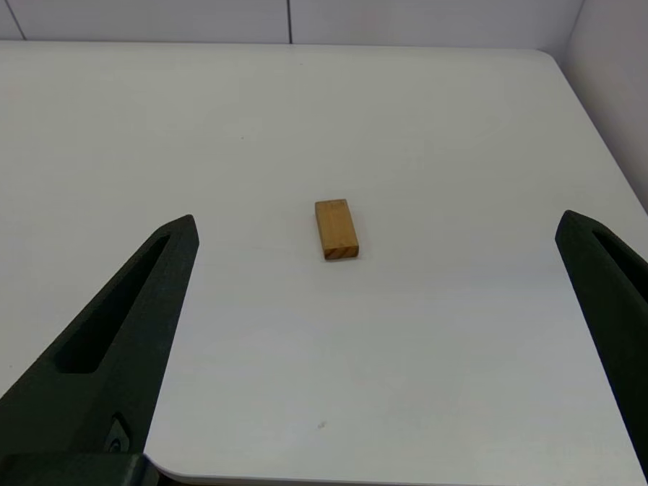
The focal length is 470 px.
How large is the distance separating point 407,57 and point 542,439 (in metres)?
0.544

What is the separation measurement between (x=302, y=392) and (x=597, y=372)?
208 millimetres

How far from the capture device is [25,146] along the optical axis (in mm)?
515

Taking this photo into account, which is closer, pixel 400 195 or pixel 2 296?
pixel 2 296

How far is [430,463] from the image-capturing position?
281mm

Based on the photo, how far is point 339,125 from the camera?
54.4cm

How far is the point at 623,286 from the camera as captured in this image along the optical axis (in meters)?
0.092

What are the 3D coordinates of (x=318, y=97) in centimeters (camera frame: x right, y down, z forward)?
(-0.7, -18.4, 58.9)

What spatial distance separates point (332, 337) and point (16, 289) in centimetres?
25.7

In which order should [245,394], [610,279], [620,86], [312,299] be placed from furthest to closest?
[620,86] → [312,299] → [245,394] → [610,279]

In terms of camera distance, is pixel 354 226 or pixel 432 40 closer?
pixel 354 226

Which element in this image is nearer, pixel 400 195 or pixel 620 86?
pixel 400 195

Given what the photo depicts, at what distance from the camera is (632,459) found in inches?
11.03

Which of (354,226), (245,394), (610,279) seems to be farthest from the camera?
(354,226)

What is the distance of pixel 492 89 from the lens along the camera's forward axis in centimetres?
60.5

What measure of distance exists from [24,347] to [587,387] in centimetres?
40.0

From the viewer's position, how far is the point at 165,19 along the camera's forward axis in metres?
0.664

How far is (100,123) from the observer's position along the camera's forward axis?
0.547m

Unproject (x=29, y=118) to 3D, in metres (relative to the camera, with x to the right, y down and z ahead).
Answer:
(-0.348, -0.148, 0.557)

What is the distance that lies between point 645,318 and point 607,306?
12 millimetres

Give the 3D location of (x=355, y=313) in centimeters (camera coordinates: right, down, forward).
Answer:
(2.4, 5.5, 35.9)

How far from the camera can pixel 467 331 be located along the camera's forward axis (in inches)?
13.65

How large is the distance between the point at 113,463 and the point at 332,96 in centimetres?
57.2
